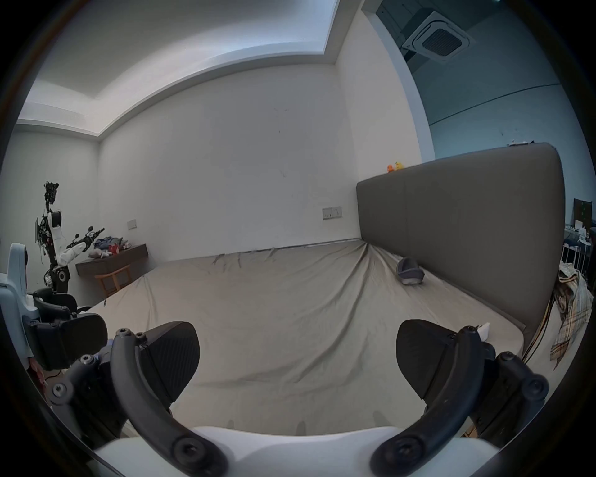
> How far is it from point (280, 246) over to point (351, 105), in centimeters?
Approximately 145.9 centimeters
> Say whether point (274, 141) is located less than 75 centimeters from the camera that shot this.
No
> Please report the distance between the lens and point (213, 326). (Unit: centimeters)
Approximately 54.3 centimeters
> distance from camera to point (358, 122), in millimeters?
Approximately 1217 millimeters
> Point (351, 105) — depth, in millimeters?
Approximately 1246 millimeters
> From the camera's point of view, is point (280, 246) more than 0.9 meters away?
Yes
